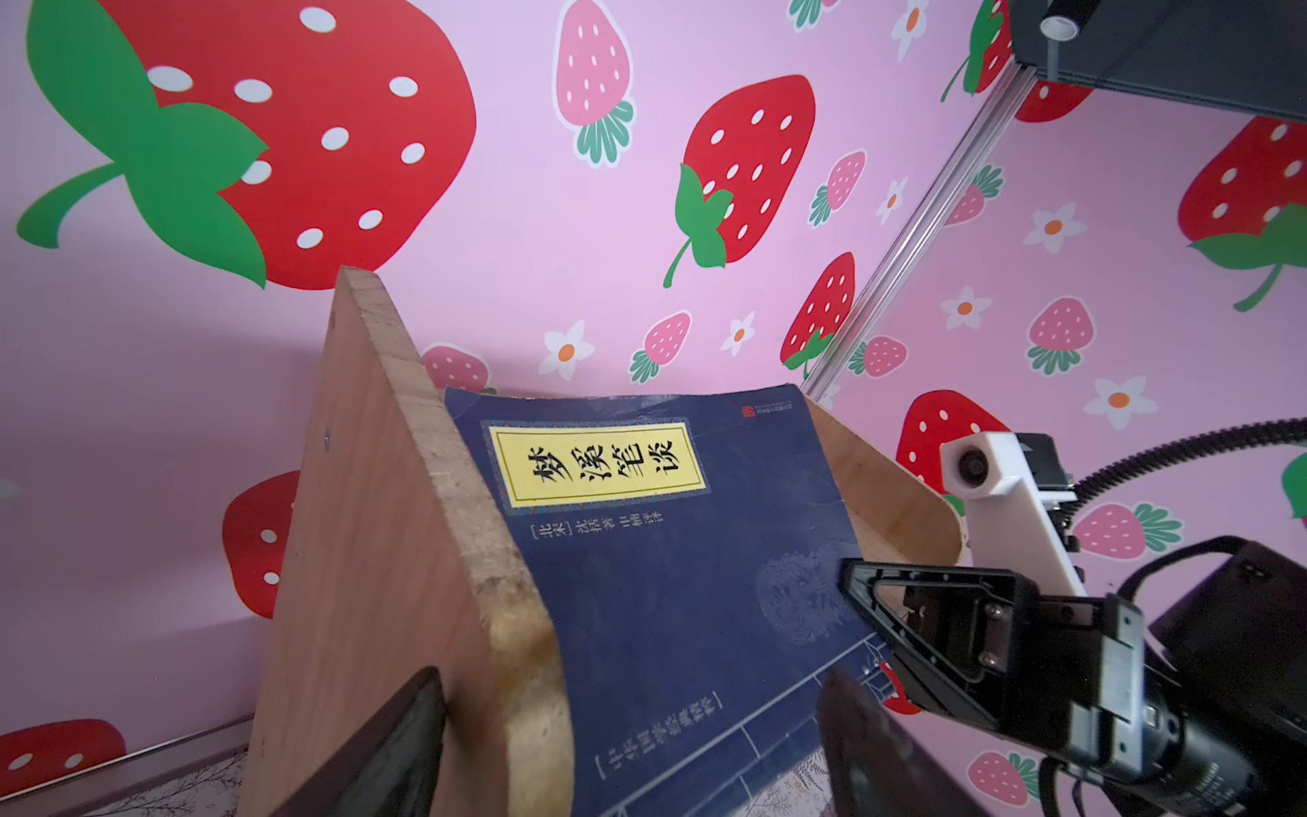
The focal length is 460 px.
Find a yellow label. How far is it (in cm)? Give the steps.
Location: (587, 463)
Edge pixels: (499, 466), (698, 463)
Size in the image = sqrt((698 - 499)^2 + (466 - 463)^2) = 199 px
Real size: about 8.7 cm
Distance from the camera = focal length * real size / size in the image = 460 * 8.7 / 199 = 20.1 cm
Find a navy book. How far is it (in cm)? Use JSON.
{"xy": [674, 506], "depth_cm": 19.3}
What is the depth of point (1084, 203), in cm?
61.3
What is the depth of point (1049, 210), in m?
0.637
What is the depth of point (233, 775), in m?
0.410
